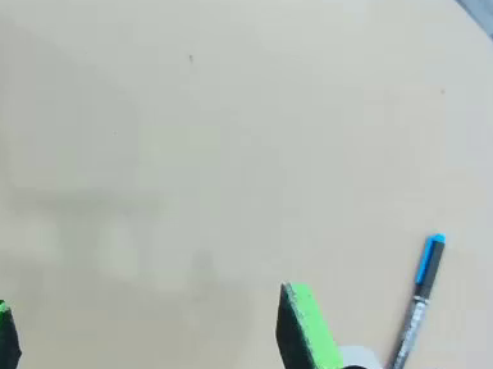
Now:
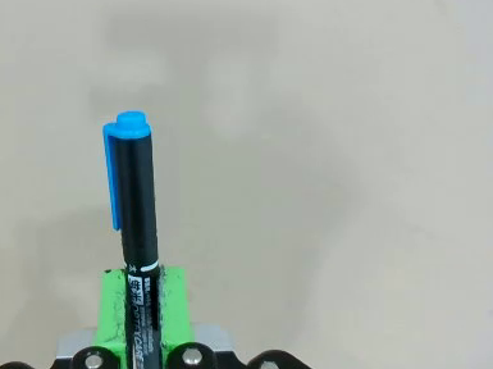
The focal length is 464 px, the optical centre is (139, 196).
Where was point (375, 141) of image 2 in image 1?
[424, 195]
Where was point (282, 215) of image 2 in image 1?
[379, 266]
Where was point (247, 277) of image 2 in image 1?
[364, 322]
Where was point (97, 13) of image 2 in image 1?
[231, 129]
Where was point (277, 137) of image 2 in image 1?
[365, 207]
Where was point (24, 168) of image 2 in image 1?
[187, 267]
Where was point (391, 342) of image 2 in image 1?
[465, 349]
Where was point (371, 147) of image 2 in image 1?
[422, 201]
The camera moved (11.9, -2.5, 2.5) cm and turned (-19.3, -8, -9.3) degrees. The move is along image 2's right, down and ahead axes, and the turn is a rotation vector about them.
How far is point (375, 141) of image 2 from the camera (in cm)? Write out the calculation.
In image 1: (424, 195)
Lens distortion: too large to triangulate
Estimated depth ≈ 21.7 cm
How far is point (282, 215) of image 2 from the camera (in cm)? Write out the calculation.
In image 1: (379, 266)
Lens distortion: too large to triangulate
Estimated depth ≈ 22.9 cm
